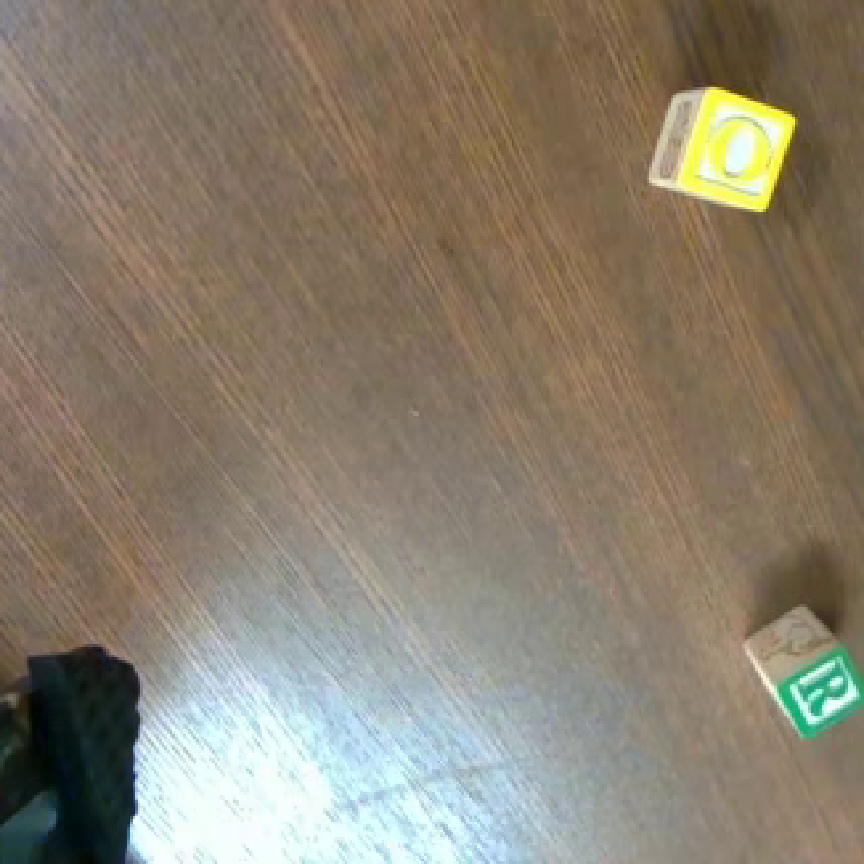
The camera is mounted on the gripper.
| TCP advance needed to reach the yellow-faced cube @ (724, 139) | 19cm. |
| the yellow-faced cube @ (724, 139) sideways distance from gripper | 5cm to the right. |
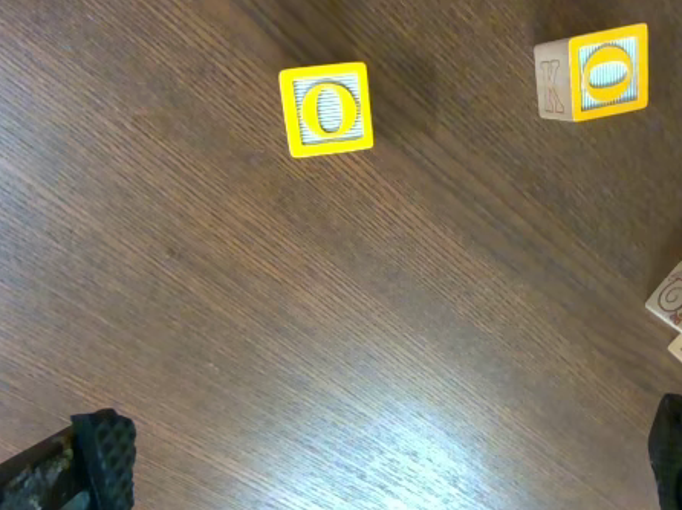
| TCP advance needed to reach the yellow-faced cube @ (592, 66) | 12cm. |
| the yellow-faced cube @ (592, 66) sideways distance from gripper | 8cm to the right. |
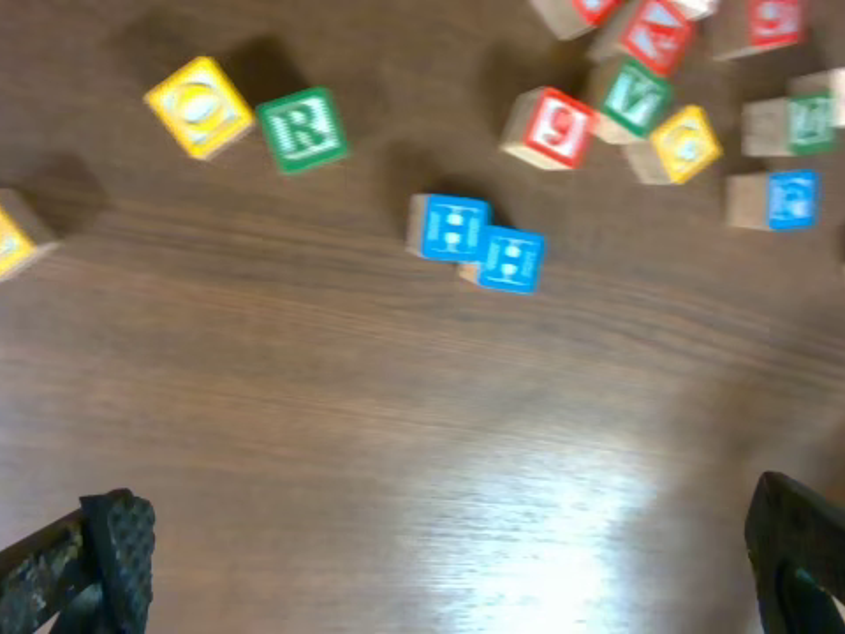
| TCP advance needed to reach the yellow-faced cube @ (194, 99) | 18cm. |
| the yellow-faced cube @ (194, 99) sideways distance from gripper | 10cm to the left. |
